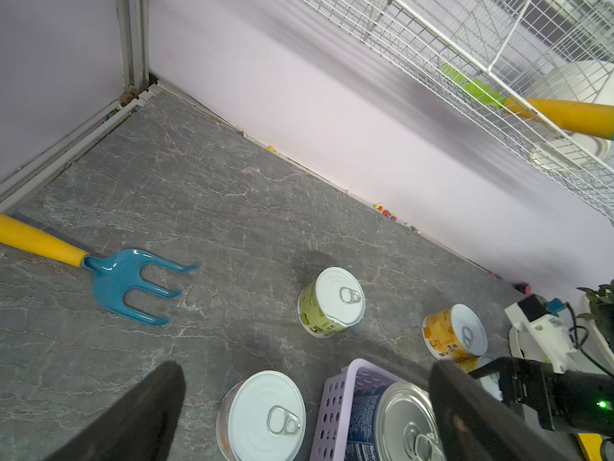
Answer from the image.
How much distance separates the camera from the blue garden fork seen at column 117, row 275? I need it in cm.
29.3 cm or so.
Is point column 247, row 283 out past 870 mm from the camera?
Nope.
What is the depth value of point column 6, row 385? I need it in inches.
Around 8.8 in.
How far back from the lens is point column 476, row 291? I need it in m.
0.590 m, roughly.
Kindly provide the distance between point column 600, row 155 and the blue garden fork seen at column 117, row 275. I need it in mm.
Around 554 mm.
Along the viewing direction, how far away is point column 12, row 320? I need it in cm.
Around 24.4 cm.
